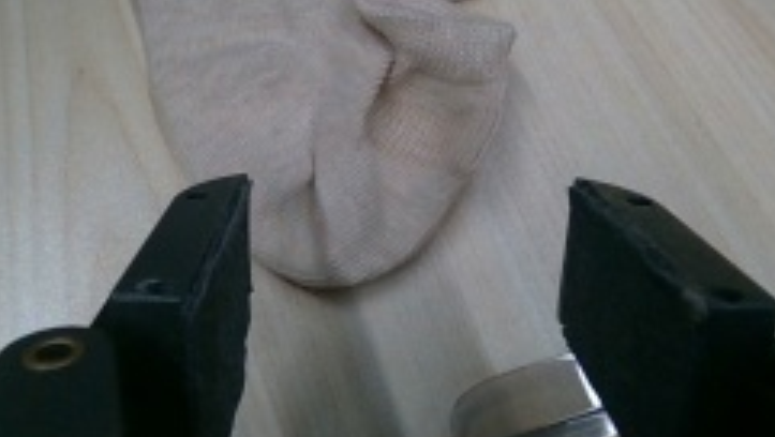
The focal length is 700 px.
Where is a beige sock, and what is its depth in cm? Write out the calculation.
Pixel: (329, 75)
Edge pixels: (146, 38), (512, 38)
Span in the image = 512 − 146 = 366 px
True span ≈ 8.3 cm
Depth = focal length × true span / span in the image = 700 × 8.3 / 366 = 15.9 cm
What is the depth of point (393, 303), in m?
0.13
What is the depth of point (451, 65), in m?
0.15
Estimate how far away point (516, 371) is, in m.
0.13
